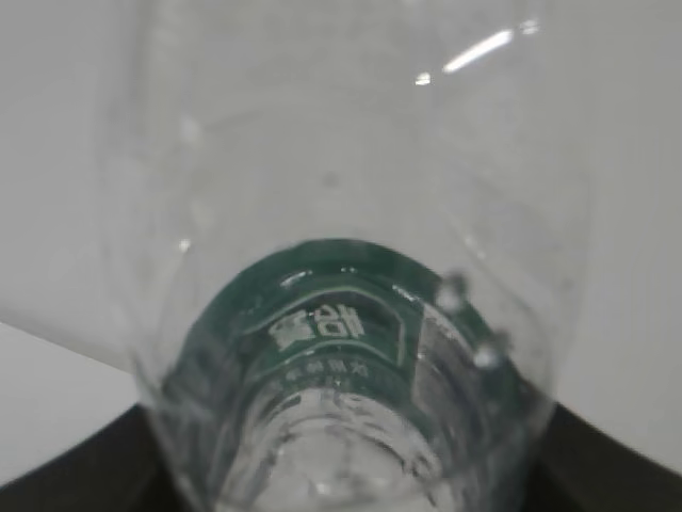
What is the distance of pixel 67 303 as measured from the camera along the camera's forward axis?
49.6 centimetres

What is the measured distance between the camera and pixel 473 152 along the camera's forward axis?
387 mm

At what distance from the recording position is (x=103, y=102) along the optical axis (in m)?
0.384

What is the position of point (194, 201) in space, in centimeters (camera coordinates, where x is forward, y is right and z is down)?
(38.5, -10.9, -2.7)

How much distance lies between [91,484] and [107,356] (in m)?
0.486

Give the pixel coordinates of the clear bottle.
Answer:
(342, 212)

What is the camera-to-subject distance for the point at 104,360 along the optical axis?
499 millimetres

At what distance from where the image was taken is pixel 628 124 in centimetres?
36.8

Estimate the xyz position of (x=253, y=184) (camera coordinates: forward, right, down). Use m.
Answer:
(0.379, -0.066, -0.039)

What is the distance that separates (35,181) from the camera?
458 mm

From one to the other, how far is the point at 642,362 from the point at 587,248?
103 mm

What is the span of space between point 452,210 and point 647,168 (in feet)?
0.448

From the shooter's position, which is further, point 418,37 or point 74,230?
point 74,230

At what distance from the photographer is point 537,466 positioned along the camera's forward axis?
0.069 meters

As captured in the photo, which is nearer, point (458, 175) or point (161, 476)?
point (161, 476)

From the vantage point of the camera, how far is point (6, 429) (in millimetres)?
392

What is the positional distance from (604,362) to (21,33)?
0.524 meters

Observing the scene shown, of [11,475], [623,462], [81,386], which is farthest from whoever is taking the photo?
[81,386]
